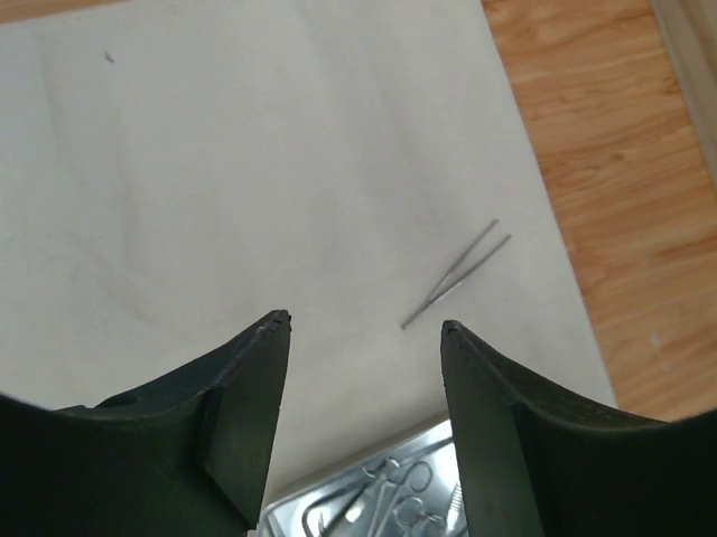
what depth is the point at (28, 501) at
4.1cm, roughly.
In this picture, how far from the camera is the tweezers at (435, 297)?
41.1cm from the camera.
Order the point at (602, 91) and the point at (143, 341) by distance to the camera: which is closest?
That's the point at (143, 341).
